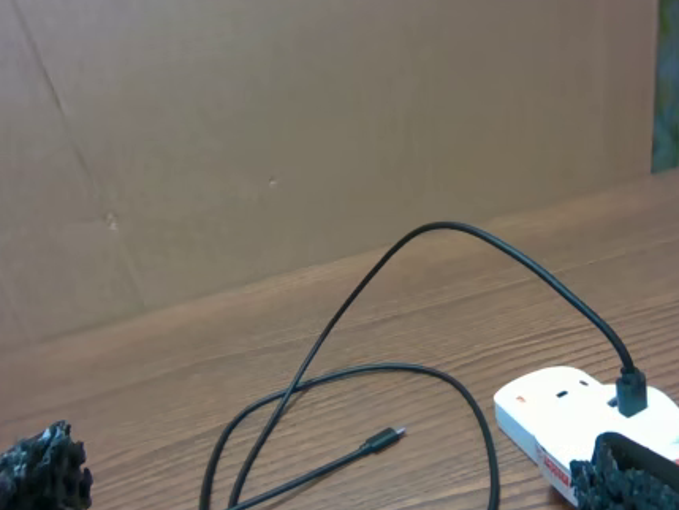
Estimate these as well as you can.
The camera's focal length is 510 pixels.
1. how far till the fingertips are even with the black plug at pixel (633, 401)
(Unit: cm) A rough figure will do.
Roughly 14 cm.
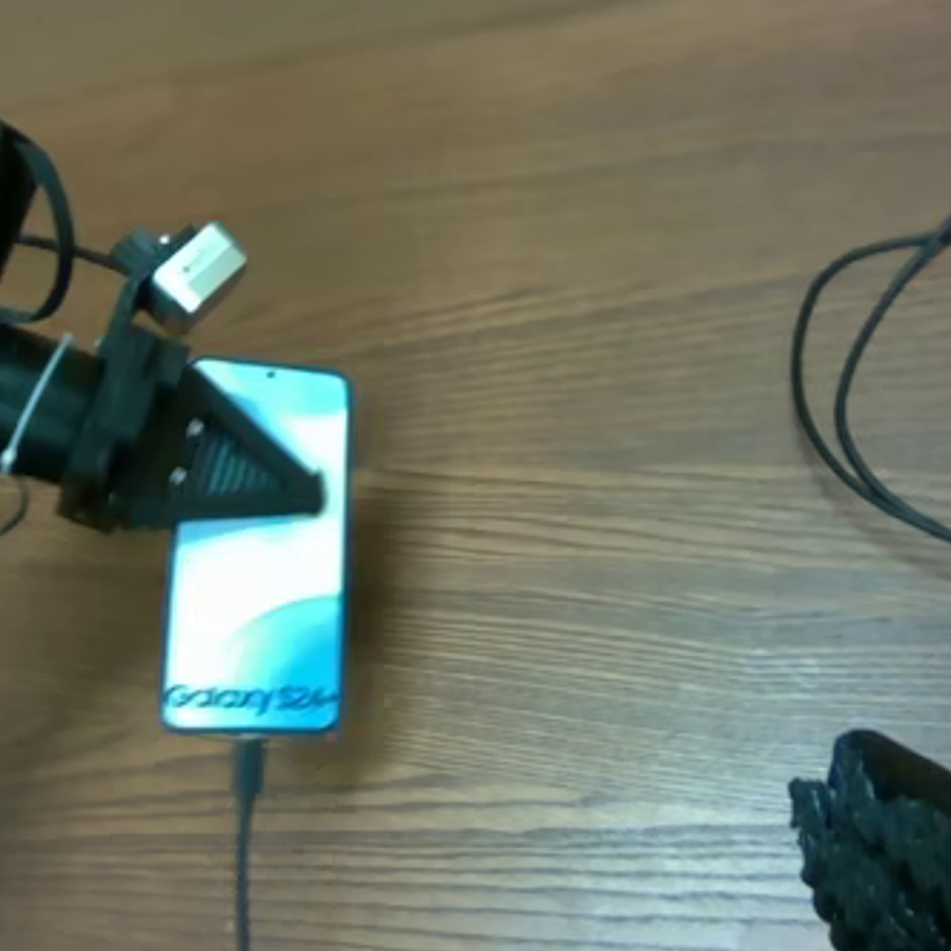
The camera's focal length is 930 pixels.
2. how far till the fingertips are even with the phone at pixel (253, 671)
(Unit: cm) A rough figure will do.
Roughly 23 cm.
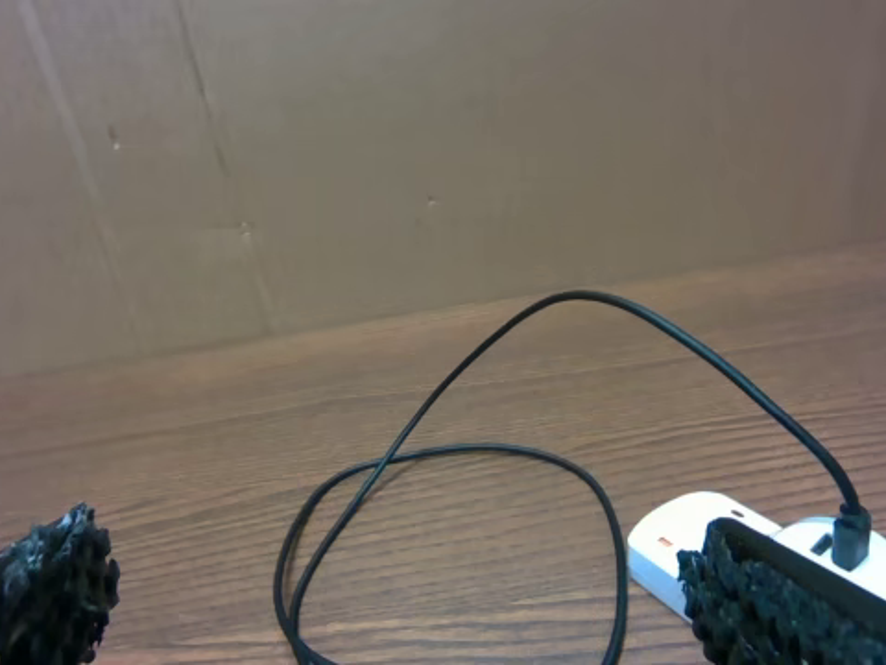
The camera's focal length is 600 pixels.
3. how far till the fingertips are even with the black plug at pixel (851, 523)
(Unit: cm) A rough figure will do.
Roughly 10 cm.
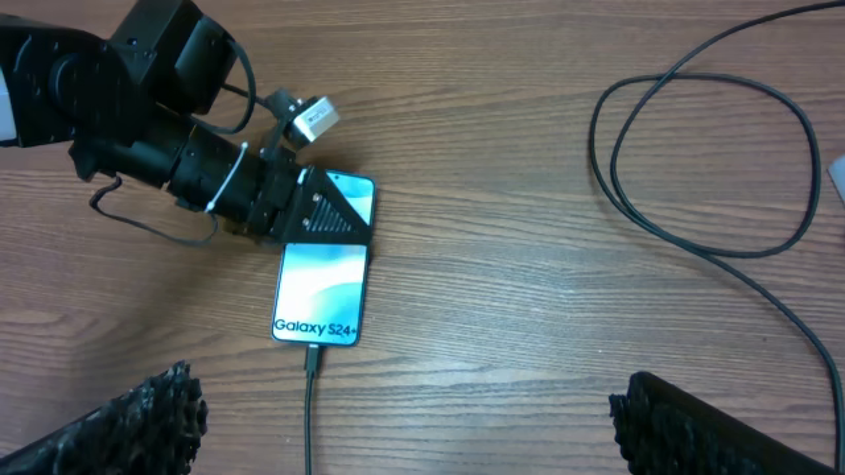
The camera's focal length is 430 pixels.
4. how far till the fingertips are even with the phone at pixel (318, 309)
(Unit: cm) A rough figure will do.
Roughly 25 cm.
